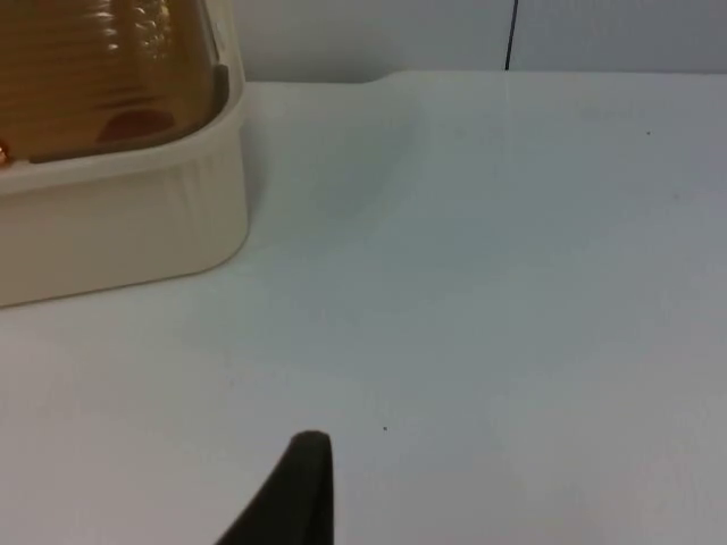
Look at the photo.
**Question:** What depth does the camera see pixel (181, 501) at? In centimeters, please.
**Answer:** Close to 42.9 cm.

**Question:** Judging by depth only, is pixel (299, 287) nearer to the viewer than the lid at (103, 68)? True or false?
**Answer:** False.

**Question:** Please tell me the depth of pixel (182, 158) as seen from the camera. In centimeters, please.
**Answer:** It's about 46.0 cm away.

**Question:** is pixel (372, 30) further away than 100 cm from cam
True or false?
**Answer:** False.

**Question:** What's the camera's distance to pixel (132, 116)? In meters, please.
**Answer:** It's roughly 0.456 m from the lens.

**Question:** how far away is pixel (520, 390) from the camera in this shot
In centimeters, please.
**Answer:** Around 48.0 cm.

